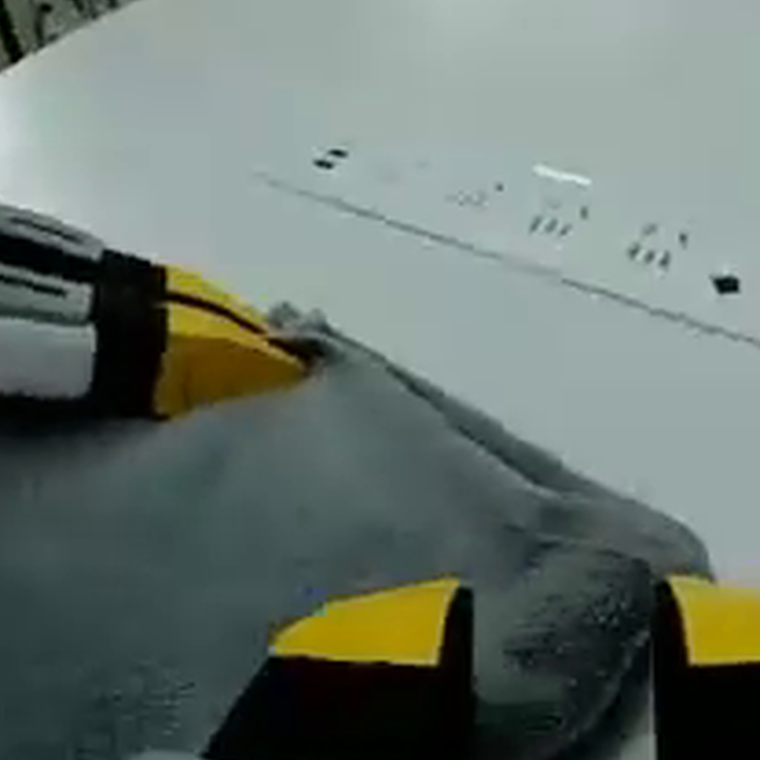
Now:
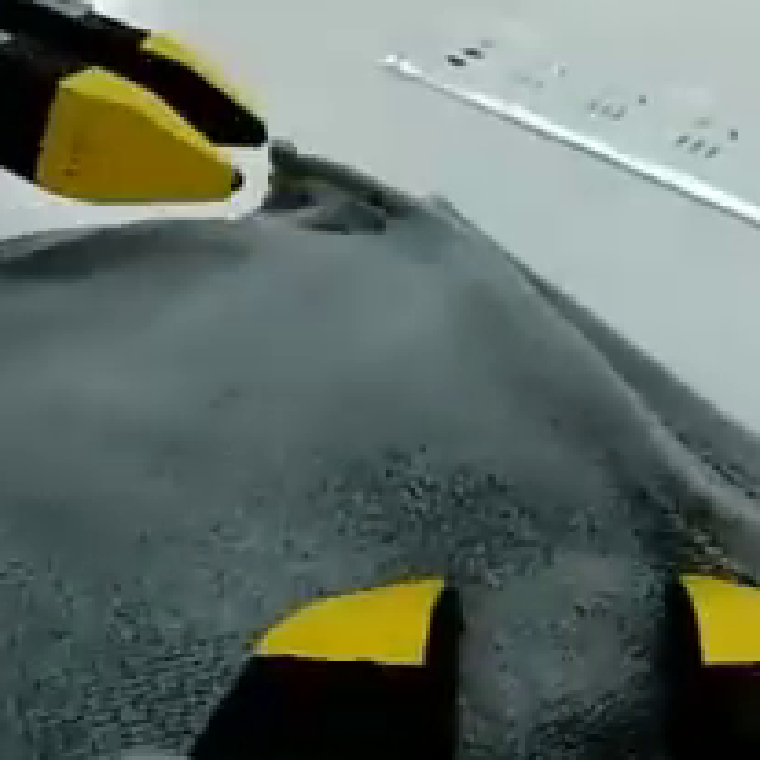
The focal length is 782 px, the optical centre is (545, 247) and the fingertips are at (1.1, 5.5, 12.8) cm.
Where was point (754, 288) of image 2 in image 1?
[611, 357]
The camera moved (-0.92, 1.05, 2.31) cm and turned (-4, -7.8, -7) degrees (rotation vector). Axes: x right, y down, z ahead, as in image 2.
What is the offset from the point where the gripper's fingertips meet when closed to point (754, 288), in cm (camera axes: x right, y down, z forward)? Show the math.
In image 1: (611, 357)
Lens distortion: too large to triangulate
Estimated depth: about 22.0 cm
Right of the camera = (x - centre x) * depth / focal length = (754 - 545) * 22.0 / 782 = 5.9 cm
Down from the camera = (y - centre y) * depth / focal length = (288 - 247) * 22.0 / 782 = 1.2 cm
From the fingertips = (right, down, depth) - fingertips = (5.9, 1.2, 22.0) - (1.1, 5.5, 12.8) = (4.8, -4.3, 9.2) cm
Would closing now pinch that exact spot? no
